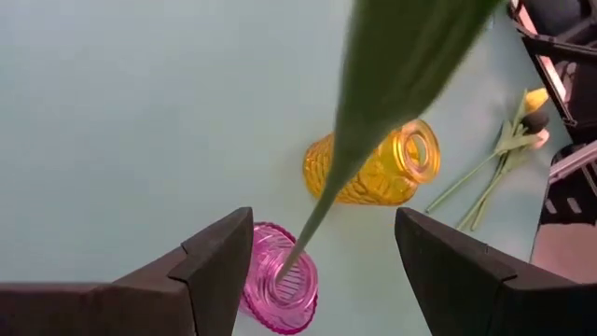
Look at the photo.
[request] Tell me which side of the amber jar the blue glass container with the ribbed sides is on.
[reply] The ribbed container beside the amber jar is pink or magenta, not blue, and it is to the lower left of the jar.
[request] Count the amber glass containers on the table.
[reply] One
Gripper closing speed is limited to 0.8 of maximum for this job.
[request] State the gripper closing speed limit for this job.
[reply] 0.8 of maximum
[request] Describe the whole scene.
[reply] Two dark gripper fingers reach over a pale blue-grey surface holding colored glass containers, with a blurry green stem-like object close to the camera. Some artificial-looking flowers with green stems lie off to the right, near dark equipment at the edge of the view.
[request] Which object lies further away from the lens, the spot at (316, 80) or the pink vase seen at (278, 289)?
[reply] the spot at (316, 80)
